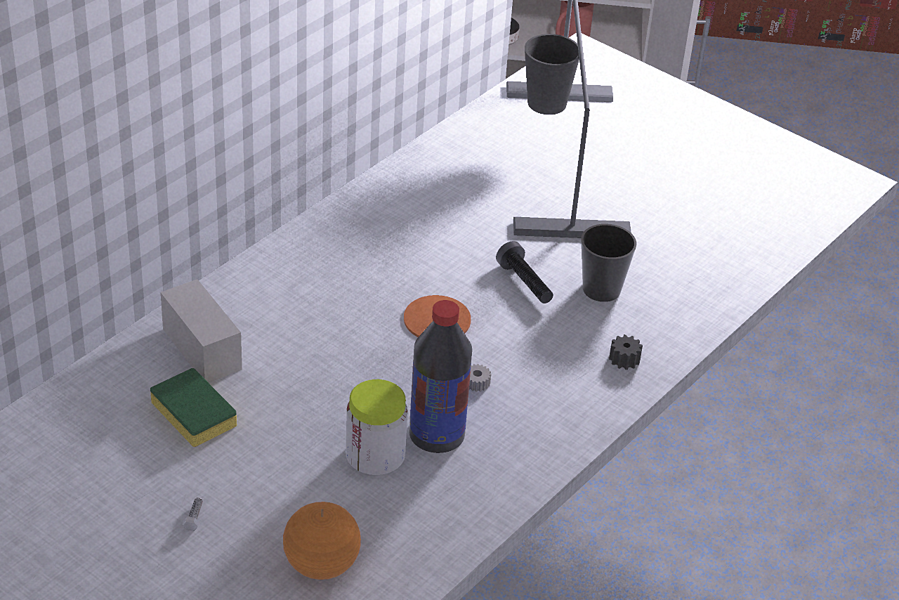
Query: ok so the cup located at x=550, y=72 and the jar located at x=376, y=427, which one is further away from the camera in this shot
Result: The cup is further.
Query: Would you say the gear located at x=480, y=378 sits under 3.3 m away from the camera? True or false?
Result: True.
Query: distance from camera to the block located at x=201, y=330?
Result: It's roughly 2.12 m from the lens.
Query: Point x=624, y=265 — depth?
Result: Its depth is about 2.25 m.
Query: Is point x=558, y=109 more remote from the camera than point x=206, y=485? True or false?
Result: True.
